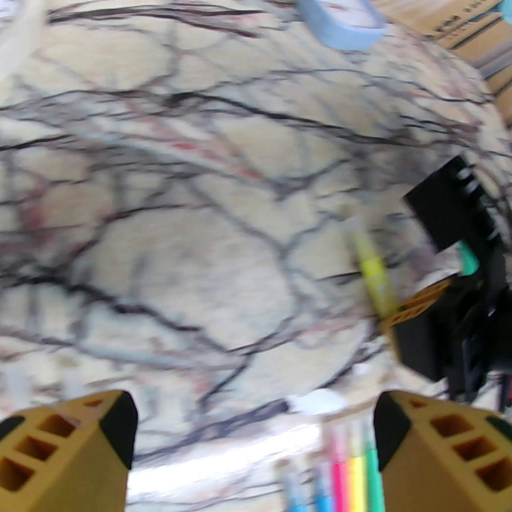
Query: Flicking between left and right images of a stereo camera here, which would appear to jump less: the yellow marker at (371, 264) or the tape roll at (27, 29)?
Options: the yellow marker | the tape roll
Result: the yellow marker
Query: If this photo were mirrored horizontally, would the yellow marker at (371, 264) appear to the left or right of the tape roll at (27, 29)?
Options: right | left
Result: left
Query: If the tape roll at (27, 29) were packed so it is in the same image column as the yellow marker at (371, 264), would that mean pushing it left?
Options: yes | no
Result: no
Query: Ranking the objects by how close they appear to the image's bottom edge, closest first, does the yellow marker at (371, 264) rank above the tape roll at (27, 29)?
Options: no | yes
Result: yes
